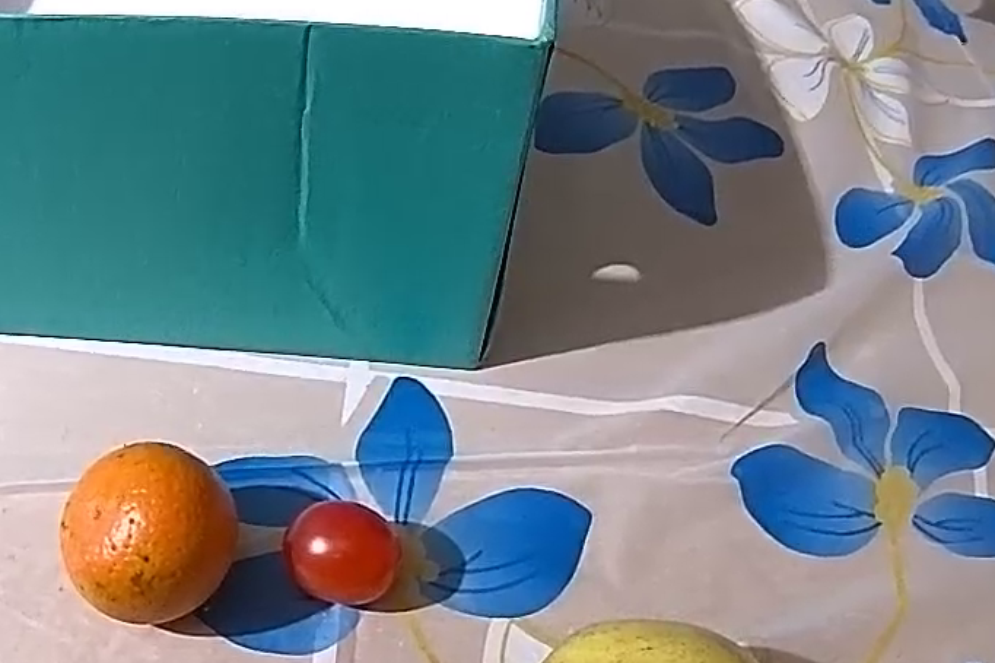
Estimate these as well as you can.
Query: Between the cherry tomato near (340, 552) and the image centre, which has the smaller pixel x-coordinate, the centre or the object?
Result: the object
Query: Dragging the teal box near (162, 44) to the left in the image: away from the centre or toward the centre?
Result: away from the centre
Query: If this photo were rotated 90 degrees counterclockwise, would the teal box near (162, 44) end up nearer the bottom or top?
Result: bottom
